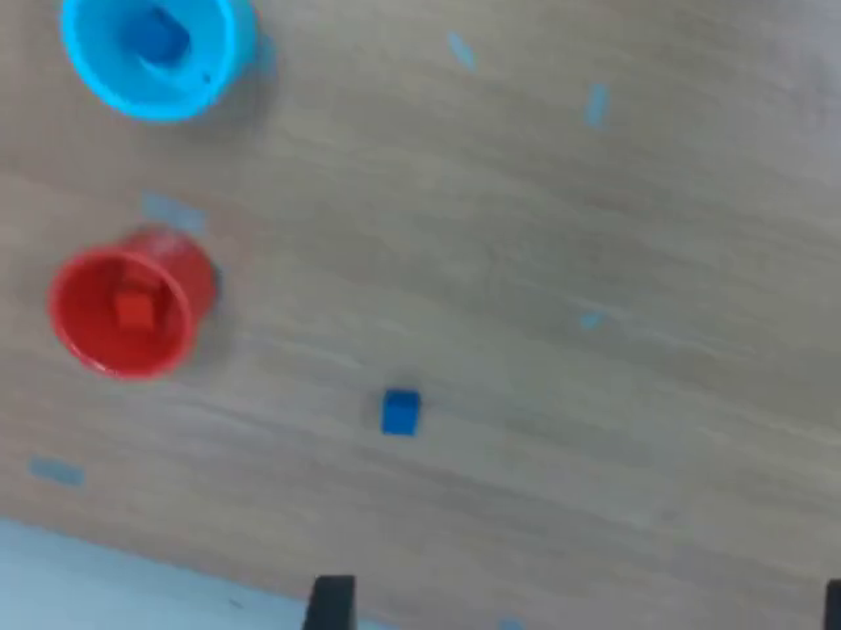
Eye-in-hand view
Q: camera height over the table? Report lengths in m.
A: 0.535 meters
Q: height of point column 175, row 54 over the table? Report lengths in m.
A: 0.016 meters
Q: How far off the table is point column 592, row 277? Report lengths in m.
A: 0.000 meters
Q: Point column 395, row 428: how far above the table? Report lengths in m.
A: 0.026 meters
